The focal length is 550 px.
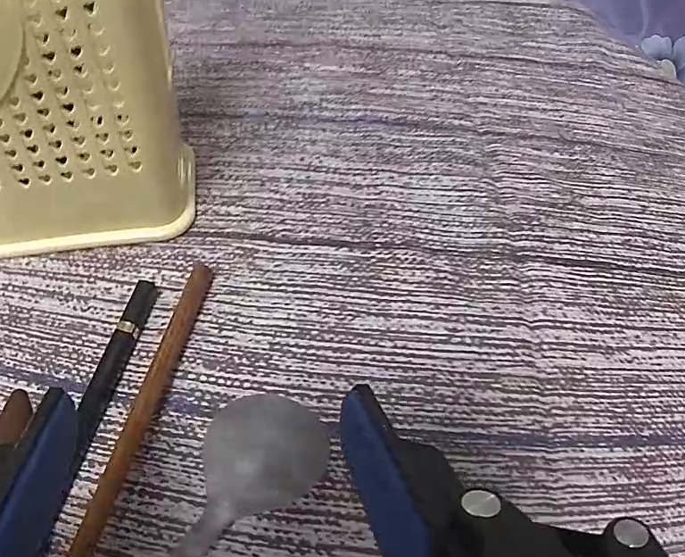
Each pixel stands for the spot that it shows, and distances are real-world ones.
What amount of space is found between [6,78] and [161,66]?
0.171 feet

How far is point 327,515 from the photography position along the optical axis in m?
0.150

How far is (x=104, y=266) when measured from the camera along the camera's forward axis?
0.203 m

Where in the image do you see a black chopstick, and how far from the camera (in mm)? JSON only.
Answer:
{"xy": [119, 353], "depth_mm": 173}

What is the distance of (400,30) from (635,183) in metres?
0.181

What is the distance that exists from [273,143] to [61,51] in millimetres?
125

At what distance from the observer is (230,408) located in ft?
0.551

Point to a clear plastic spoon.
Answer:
[260,453]

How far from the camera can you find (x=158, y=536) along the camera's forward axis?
14.1 centimetres

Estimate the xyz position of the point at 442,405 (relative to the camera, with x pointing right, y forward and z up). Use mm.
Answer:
(34, 175, -41)

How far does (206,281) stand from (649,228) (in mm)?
201

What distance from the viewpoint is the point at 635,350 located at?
0.191m

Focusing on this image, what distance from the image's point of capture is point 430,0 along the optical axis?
37.2 centimetres

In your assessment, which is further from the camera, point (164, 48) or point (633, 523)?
point (164, 48)

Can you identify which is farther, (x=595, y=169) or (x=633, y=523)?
(x=595, y=169)

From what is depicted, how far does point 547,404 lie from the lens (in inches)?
6.92

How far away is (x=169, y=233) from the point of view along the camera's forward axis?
21.1 centimetres

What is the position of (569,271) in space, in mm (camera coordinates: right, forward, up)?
(94, 211, 2)

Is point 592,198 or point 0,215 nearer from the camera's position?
point 0,215
